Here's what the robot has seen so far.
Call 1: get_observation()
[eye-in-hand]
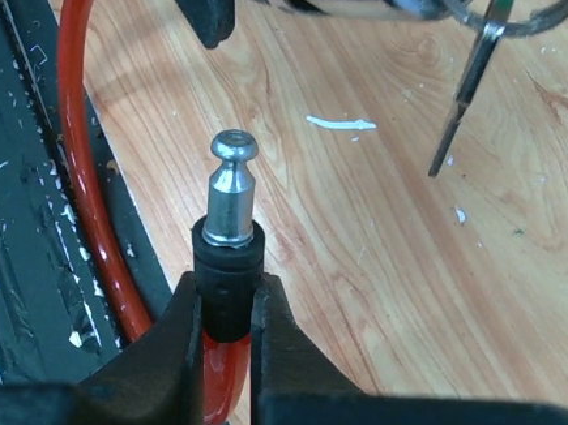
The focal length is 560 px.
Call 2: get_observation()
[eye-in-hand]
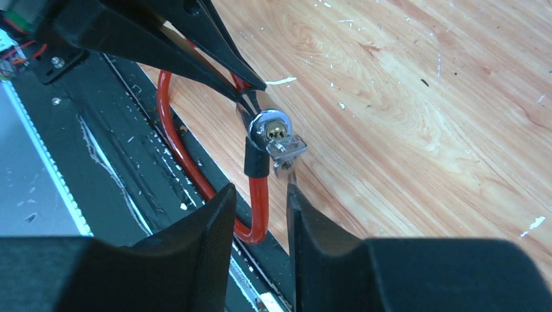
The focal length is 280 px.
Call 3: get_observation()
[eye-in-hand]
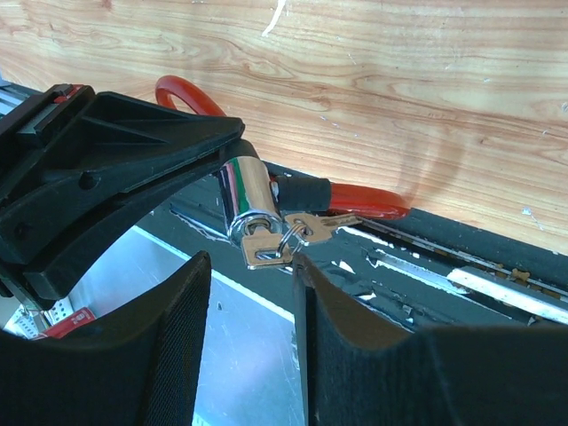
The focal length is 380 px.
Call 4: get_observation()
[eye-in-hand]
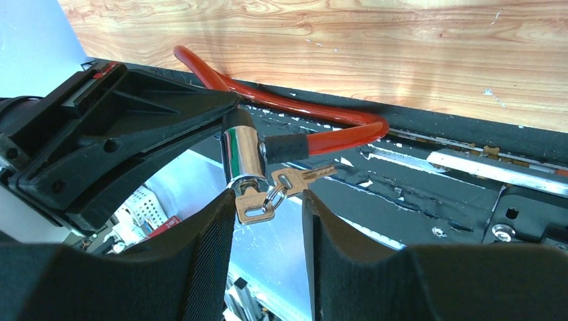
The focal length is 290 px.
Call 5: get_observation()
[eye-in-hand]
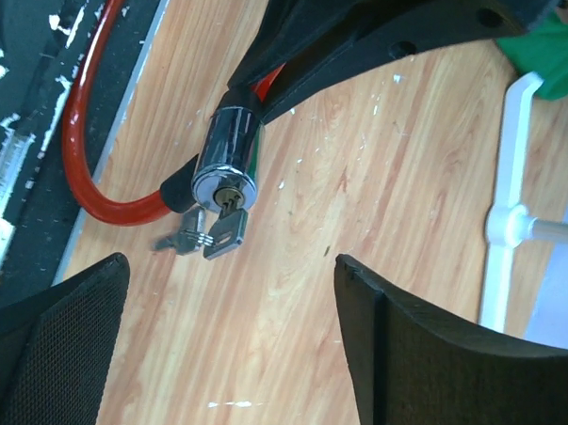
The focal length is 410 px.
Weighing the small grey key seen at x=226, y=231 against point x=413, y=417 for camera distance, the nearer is point x=413, y=417.
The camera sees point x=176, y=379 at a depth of 30.1 centimeters.
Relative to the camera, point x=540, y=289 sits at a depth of 68.8 centimeters.
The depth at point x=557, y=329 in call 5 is 65.8 centimeters.
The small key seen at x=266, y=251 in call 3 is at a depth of 14.9 centimeters.
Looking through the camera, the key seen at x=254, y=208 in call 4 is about 14.1 centimeters away.
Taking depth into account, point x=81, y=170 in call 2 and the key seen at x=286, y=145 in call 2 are 29.0 centimeters apart.
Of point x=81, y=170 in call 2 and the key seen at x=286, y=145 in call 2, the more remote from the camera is point x=81, y=170 in call 2.
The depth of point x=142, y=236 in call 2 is 28.5 centimeters.
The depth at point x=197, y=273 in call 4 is 7.7 centimeters.
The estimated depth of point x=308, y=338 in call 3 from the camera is 9.8 centimeters.
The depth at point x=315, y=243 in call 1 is 26.6 centimeters.
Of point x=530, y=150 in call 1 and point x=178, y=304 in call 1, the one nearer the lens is point x=178, y=304 in call 1.
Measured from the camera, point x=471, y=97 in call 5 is 47.9 centimeters away.
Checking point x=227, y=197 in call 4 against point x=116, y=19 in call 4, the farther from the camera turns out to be point x=116, y=19 in call 4.
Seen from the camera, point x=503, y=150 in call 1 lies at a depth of 26.4 centimeters.
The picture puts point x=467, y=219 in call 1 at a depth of 26.0 centimeters.
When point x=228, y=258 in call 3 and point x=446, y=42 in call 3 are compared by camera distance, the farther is point x=228, y=258 in call 3.
